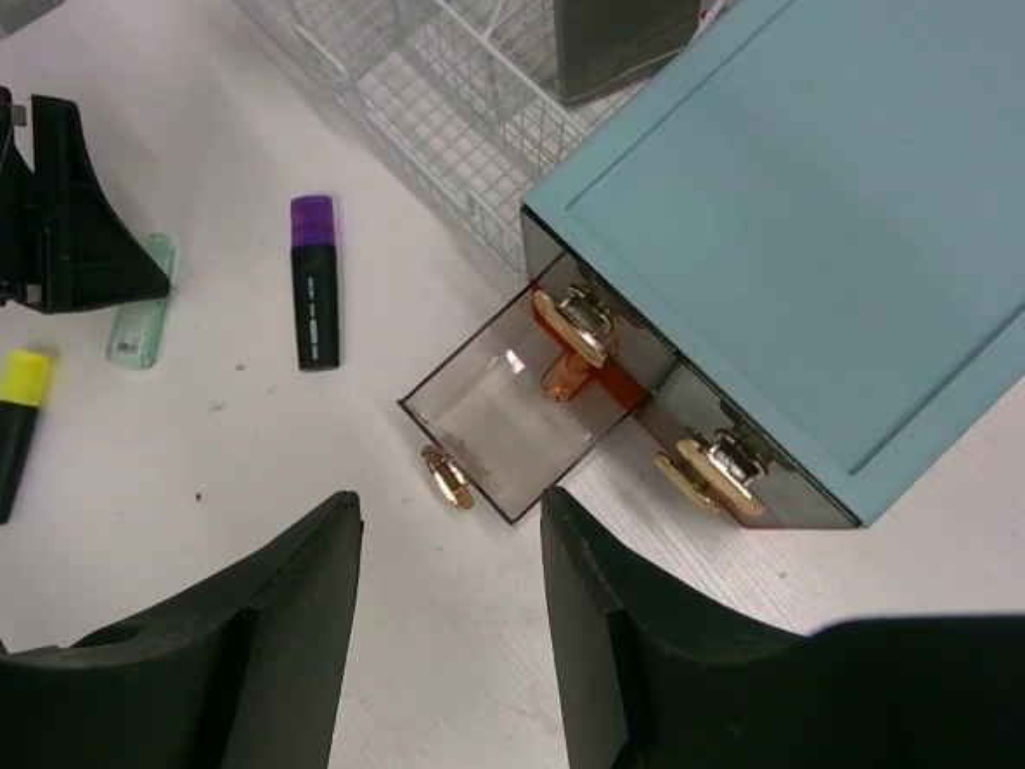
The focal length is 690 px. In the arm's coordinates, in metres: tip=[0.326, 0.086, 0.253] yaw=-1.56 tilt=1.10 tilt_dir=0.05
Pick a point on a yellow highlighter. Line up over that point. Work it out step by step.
Yellow highlighter: pixel (4, 430)
Where the gripper would land: (501, 545)
Error right in the image ≈ -0.295 m
Error up in the image ≈ 0.071 m
Image right, in the arm's axes = (cos(yaw), sin(yaw)) = (cos(-1.56), sin(-1.56)) = (0.011, -1.000)
Image up, in the arm's axes = (-sin(yaw), cos(yaw)) = (1.000, 0.011)
Move = error right · image right + error up · image up = -0.295 · (0.011, -1.000) + 0.071 · (1.000, 0.011) = (0.068, 0.296) m
Goal = tip + move = (0.326, 0.086) + (0.068, 0.296) = (0.394, 0.382) m
Length of the move = √(0.068² + 0.296²) = 0.304 m
Lined up before the move (within 0.02 m)? 0.304 ≥ 0.02, so no
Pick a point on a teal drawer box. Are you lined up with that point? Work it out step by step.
Teal drawer box: pixel (783, 222)
Where the gripper would land: (501, 545)
Error right in the image ≈ 0.108 m
Error up in the image ≈ 0.104 m
Image right, in the arm's axes = (cos(yaw), sin(yaw)) = (cos(-1.56), sin(-1.56)) = (0.011, -1.000)
Image up, in the arm's axes = (-sin(yaw), cos(yaw)) = (1.000, 0.011)
Move = error right · image right + error up · image up = 0.108 · (0.011, -1.000) + 0.104 · (1.000, 0.011) = (0.105, -0.107) m
Goal = tip + move = (0.326, 0.086) + (0.105, -0.107) = (0.431, -0.021) m
Length of the move = √(0.105² + (-0.107)²) = 0.150 m
Lined up (within 0.02 m)? 0.150 ≥ 0.02, so no
